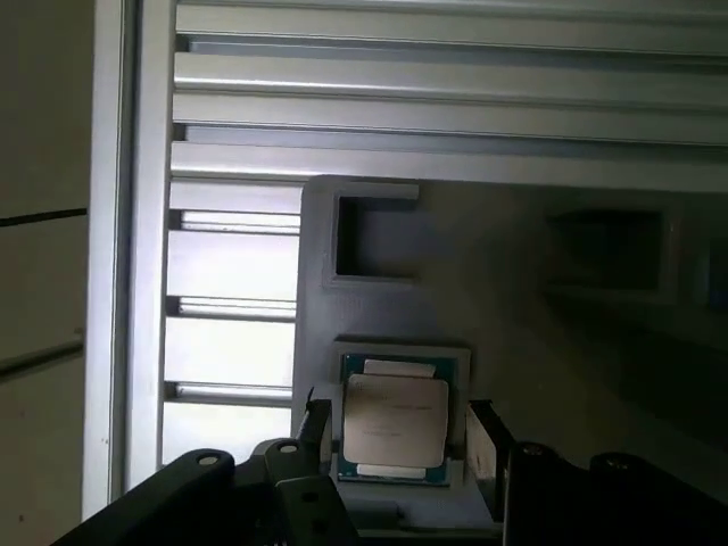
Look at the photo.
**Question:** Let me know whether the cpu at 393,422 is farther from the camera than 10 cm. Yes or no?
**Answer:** yes

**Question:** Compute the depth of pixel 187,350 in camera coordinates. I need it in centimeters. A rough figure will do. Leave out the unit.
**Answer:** 21

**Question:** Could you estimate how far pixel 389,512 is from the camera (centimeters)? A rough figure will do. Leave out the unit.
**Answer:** 20

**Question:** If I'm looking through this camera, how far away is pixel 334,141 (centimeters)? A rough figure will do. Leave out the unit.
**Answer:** 20

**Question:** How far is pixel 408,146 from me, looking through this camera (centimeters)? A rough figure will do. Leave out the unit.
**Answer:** 20

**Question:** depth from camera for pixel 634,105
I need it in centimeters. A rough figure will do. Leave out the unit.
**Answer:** 20

